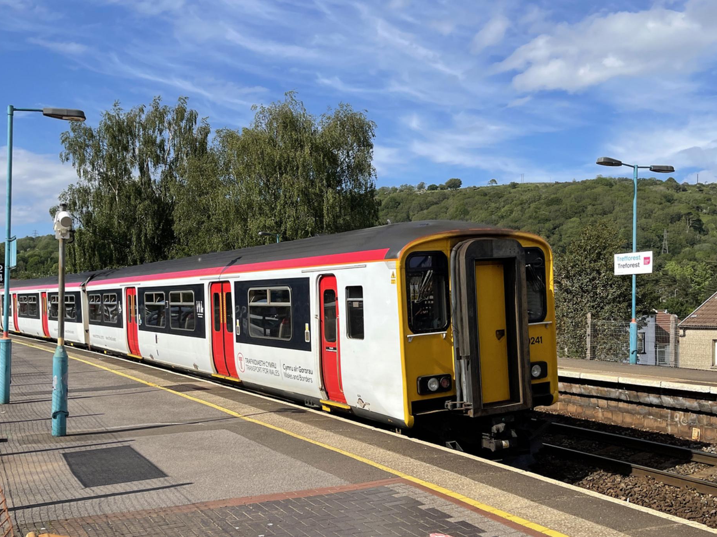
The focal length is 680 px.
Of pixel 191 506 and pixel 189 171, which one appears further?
pixel 189 171

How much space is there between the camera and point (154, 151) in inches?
1689

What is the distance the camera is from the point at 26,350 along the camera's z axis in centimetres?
2570

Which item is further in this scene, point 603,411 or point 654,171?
point 654,171

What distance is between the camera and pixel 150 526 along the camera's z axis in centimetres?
576

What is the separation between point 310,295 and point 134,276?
34.4ft

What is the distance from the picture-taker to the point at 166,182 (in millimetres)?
43247

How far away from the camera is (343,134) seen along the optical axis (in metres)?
36.9

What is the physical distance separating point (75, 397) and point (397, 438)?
731 cm

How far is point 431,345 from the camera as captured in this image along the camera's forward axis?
27.8ft

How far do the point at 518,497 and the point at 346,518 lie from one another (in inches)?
68.8

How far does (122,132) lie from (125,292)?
26.1m

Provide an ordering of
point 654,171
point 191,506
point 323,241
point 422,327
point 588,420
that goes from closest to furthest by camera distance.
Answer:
point 191,506
point 422,327
point 323,241
point 588,420
point 654,171

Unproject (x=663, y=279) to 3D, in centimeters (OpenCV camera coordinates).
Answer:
(3559, 125, 7879)

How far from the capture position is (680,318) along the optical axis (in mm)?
60933

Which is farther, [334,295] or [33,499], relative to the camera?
[334,295]

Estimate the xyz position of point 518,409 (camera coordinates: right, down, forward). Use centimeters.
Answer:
(203, 179, 856)

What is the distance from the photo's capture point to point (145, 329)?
18.7m

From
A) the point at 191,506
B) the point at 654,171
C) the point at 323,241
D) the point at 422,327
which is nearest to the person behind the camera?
the point at 191,506

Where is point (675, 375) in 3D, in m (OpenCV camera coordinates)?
(8.30, 2.80, 17.68)

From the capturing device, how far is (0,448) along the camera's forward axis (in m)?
8.81

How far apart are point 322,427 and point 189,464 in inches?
94.6

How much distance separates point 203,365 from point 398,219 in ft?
175
